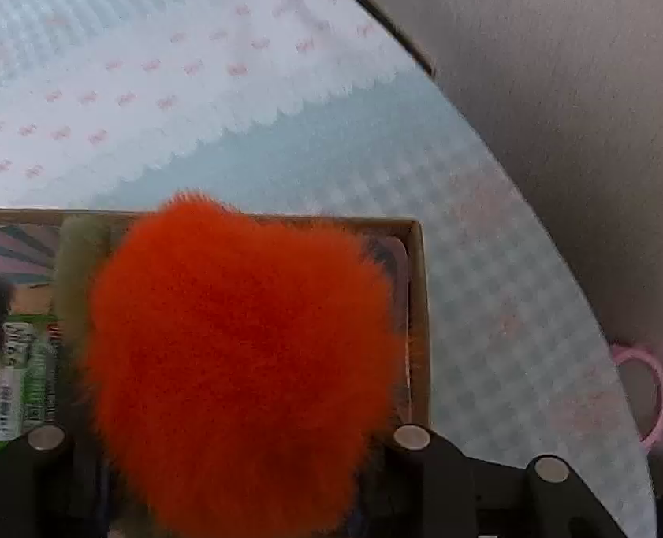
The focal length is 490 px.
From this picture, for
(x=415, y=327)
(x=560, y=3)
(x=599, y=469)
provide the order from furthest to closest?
(x=560, y=3) → (x=599, y=469) → (x=415, y=327)

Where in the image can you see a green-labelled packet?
(21, 379)

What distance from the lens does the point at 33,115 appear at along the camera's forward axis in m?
0.347

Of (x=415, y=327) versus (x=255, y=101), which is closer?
(x=415, y=327)

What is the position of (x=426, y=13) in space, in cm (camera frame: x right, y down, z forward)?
(13.1, -30.7, 53.1)

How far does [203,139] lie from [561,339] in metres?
0.291

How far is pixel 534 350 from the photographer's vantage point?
0.292 meters

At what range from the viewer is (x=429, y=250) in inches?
12.40

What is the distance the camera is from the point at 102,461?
0.240 feet

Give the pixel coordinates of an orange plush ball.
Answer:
(239,361)

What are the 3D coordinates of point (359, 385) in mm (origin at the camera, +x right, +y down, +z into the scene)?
(5, 20, 82)

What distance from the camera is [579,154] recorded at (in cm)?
42.5

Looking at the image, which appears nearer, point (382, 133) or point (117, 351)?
point (117, 351)

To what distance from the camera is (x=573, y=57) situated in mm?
367

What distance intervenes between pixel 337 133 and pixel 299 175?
4.4cm

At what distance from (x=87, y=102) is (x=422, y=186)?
281mm

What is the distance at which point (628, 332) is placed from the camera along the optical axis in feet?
1.459

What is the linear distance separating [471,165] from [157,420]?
31.3cm

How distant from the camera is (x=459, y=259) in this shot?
0.313 meters
